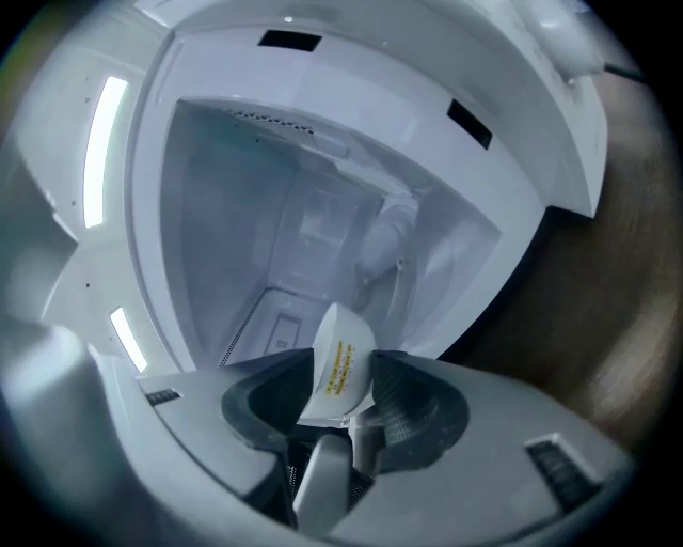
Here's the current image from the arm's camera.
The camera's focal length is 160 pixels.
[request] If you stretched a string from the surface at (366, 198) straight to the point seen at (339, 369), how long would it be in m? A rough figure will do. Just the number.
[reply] 0.30
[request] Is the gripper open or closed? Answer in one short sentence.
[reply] The gripper is closed around a white object.
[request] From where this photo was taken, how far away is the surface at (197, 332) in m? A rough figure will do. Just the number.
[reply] 0.12
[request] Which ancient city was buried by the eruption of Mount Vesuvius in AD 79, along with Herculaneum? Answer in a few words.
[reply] Pompeii
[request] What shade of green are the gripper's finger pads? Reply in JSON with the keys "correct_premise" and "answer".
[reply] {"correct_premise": false, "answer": "The finger pads are not green; they are black or dark grey."}
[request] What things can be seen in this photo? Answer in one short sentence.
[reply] A gripper, a white object with yellowish markings, a pale box-like compartment with a vent, bright light strips and a brown surface are in view.
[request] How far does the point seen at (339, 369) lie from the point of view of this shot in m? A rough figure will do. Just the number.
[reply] 0.09
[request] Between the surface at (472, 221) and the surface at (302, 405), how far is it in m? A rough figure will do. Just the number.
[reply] 0.14
